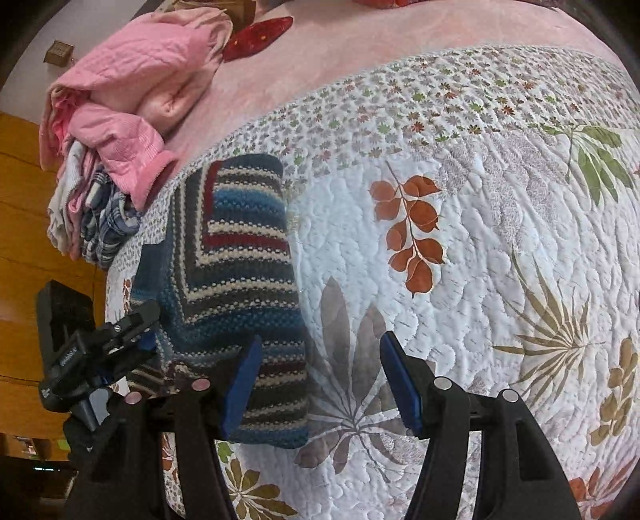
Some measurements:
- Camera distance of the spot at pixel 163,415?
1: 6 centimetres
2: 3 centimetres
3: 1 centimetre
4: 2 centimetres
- 1
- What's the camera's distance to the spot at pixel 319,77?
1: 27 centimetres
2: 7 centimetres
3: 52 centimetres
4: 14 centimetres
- 1
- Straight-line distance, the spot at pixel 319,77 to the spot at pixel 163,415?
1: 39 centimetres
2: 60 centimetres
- 1
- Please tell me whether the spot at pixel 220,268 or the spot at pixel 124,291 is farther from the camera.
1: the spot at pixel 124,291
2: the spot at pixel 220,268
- 1
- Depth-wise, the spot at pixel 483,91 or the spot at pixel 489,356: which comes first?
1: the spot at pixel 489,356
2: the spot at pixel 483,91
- 1
